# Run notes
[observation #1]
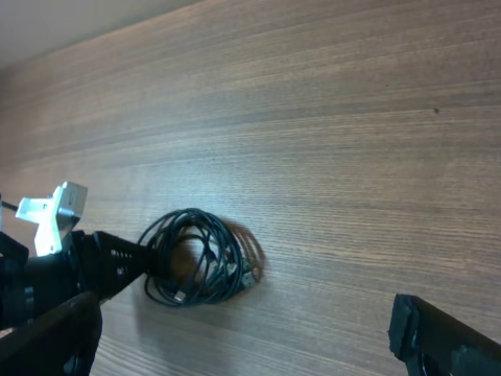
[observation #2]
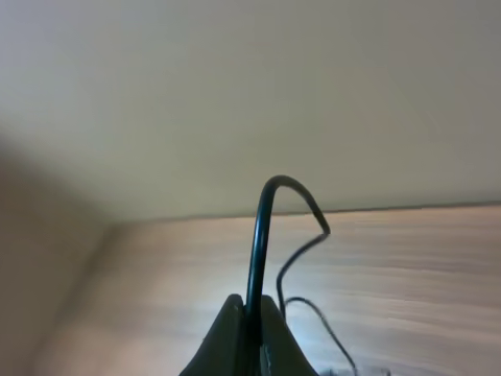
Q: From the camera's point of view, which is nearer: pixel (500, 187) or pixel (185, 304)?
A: pixel (500, 187)
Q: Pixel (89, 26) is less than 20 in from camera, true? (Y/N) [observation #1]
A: N.
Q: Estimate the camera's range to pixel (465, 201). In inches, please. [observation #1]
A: 10.9
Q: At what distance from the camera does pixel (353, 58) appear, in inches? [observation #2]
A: 13.6
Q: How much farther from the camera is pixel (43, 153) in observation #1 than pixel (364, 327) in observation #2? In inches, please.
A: 6.5
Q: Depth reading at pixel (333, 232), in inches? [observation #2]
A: 22.1
